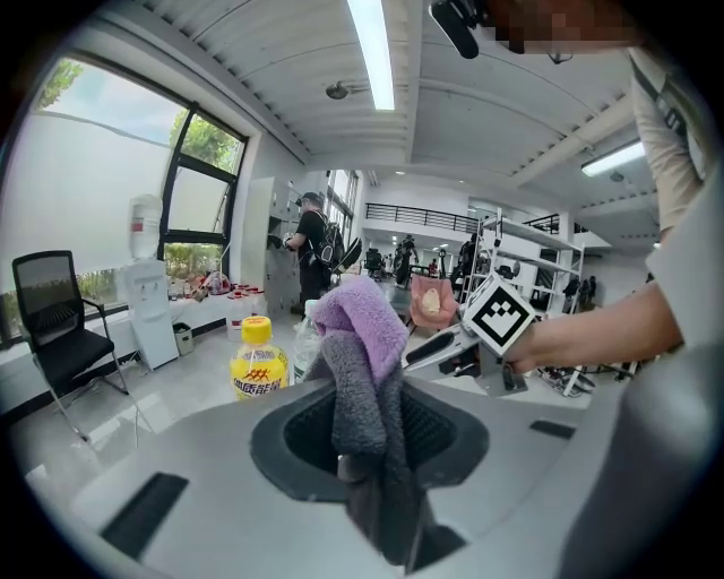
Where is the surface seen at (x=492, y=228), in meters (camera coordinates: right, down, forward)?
(2.156, -1.030, 2.341)

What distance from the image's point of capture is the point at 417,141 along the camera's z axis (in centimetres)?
205.8

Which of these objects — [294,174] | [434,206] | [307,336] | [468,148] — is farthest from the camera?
[434,206]

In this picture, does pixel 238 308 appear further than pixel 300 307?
No

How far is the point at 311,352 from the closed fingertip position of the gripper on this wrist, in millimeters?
184

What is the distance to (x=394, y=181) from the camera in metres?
6.116

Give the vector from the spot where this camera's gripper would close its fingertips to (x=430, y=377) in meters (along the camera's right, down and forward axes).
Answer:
(0.091, 0.074, 0.116)

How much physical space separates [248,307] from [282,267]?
0.822 meters

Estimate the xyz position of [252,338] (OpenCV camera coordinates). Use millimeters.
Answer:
(-110, 48, 149)

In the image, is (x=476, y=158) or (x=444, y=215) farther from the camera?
(x=444, y=215)

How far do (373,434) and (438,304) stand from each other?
2578mm

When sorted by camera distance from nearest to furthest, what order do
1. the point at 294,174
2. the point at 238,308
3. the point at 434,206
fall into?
the point at 238,308, the point at 294,174, the point at 434,206

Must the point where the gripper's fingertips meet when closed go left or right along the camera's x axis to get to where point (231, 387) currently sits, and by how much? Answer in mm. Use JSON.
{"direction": "left", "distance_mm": 1005}

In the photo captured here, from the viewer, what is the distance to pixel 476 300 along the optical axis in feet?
0.611

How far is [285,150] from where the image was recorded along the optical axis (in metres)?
2.252

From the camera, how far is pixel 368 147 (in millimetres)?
2436

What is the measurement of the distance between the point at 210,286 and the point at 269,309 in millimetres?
806

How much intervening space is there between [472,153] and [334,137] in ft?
7.322

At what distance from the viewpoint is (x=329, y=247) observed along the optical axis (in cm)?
156.4

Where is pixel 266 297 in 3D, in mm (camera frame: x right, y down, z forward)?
(-1252, 94, 2034)

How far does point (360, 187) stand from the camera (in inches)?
229.87

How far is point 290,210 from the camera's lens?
7.140 ft

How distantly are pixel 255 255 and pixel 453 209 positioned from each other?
22.685 feet

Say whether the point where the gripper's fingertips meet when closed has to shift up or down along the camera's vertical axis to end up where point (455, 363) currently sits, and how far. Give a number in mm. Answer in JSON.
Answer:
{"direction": "down", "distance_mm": 51}

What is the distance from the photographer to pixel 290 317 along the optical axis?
2470 mm

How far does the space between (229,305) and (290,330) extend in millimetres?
821

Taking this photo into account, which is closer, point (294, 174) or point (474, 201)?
point (294, 174)
